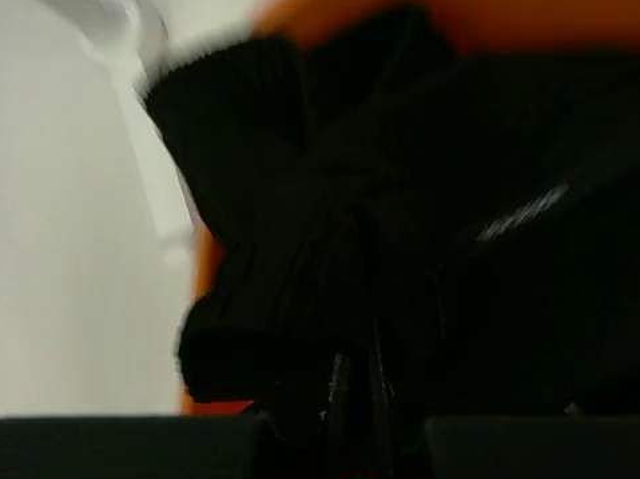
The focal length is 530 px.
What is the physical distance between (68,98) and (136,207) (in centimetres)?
10.5

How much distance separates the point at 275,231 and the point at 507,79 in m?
0.103

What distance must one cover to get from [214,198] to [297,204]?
3.1 centimetres

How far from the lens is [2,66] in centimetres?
43.4

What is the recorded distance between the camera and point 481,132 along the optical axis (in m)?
0.169

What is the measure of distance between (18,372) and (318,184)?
365mm

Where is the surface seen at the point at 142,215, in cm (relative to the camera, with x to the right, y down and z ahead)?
(-12.7, -1.7, 38.8)

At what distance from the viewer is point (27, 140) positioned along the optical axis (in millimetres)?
421

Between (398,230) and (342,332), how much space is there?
0.123 ft

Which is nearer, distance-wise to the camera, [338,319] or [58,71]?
[338,319]

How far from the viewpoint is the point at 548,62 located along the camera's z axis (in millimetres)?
180

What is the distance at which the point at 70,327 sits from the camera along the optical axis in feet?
1.301

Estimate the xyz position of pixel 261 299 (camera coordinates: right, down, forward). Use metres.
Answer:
(-0.013, 0.013, 0.115)

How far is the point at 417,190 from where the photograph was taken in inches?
6.03

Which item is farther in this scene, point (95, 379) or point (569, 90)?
point (95, 379)

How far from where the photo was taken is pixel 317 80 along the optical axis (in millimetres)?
174

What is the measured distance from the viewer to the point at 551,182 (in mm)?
166

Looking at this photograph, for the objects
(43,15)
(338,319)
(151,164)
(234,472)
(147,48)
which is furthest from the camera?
(43,15)

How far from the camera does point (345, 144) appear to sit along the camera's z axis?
154 millimetres

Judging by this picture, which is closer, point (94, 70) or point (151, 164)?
point (151, 164)

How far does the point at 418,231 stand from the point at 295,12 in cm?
9.6

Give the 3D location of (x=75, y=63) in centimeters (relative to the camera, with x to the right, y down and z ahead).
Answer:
(-18.4, -13.3, 41.6)

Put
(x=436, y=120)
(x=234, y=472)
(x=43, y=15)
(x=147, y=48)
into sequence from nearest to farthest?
(x=234, y=472)
(x=436, y=120)
(x=147, y=48)
(x=43, y=15)
